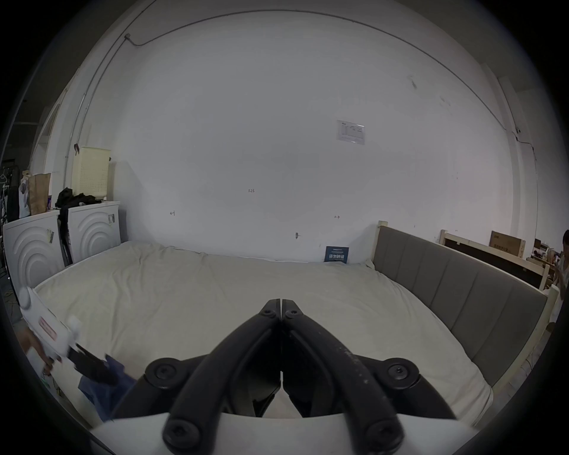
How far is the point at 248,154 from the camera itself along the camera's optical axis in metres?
1.07

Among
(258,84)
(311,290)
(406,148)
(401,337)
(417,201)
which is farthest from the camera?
(417,201)

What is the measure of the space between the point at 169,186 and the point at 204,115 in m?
0.61

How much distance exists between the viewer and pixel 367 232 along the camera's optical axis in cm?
117.2

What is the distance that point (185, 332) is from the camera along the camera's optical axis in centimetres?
39.9

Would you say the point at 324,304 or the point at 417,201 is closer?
the point at 324,304

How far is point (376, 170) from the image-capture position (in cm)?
109.3

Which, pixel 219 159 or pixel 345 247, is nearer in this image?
pixel 219 159

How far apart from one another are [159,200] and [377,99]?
1.96 m

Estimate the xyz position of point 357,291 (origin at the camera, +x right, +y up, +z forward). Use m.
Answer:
(0.355, -0.312, 0.736)

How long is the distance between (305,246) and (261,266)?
1.178ft

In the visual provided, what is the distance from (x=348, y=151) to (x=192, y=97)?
131.7 cm

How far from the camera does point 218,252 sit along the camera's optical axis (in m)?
1.18

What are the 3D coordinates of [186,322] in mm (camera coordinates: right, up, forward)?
(-328, -316, 443)

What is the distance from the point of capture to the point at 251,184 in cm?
110.8

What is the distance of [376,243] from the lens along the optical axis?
1.09 metres

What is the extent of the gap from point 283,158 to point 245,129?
0.35 m

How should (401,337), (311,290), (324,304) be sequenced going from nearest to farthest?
(401,337) → (324,304) → (311,290)

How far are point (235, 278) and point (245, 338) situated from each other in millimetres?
813

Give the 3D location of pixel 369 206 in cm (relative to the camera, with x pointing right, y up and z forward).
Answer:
(62.8, 15.7, 114.0)

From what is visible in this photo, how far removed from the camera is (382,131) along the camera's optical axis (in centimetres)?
103.7

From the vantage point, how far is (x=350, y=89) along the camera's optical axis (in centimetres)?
97.1

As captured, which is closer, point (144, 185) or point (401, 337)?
point (401, 337)
